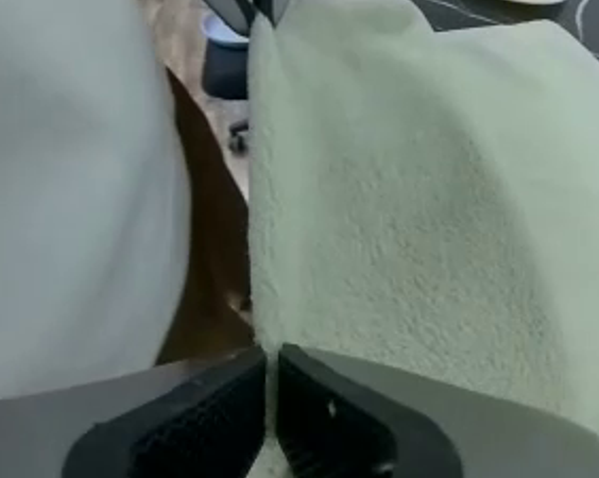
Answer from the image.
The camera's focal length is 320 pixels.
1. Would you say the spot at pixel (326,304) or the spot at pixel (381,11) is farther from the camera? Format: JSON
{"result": "spot at pixel (381,11)"}
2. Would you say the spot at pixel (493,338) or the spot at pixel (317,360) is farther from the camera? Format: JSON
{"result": "spot at pixel (493,338)"}
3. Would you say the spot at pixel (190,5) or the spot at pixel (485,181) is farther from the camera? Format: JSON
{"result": "spot at pixel (190,5)"}
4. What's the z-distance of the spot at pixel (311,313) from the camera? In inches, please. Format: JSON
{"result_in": 5.0}
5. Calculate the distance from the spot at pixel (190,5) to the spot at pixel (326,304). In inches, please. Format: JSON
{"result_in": 86.6}
